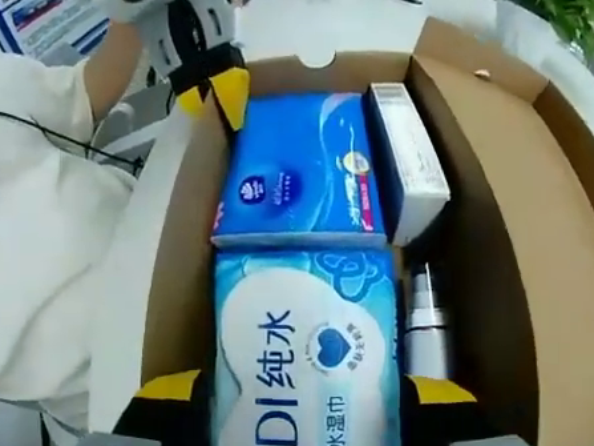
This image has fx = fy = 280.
How far off is the point at (432, 213) from whoever took this picture? (in inches) Round it. Digits only.
Answer: 6
So how far away from us is the small white carton at pixel (405, 157) in this picture? (in inches) Round it. Digits only.
Answer: 6
Please tell me the depth of the open cardboard shoe box at pixel (512, 195) as seen from the camera. (in inches) Round it. Digits only.
Answer: 4
does the small silvery bottle at pixel (424, 321) sit closer to the lens than the point at (485, 368) does
Answer: No
